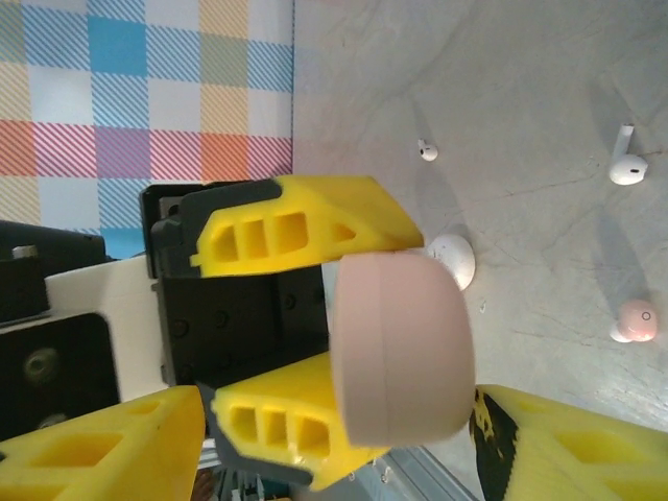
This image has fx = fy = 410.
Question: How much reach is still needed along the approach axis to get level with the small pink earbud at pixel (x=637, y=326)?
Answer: approx. 0.108 meters

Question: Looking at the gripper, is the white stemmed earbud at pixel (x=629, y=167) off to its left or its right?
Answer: right

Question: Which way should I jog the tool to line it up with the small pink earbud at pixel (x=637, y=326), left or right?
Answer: right

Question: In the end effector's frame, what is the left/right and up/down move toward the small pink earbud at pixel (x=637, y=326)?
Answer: 0.160 meters to the right and 0.057 meters down

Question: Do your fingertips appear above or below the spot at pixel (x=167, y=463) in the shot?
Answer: above

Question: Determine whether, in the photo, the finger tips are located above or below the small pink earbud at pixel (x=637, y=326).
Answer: below

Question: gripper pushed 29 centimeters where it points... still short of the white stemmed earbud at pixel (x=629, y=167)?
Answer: no

